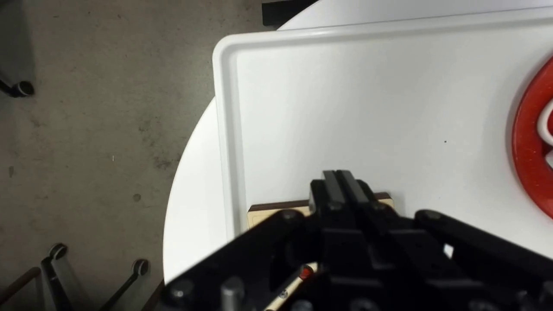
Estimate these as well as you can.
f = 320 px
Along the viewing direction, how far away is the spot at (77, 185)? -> about 155.9cm
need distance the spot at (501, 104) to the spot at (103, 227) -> about 169.8cm
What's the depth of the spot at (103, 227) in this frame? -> about 158.0cm
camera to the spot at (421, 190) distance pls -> about 42.1cm
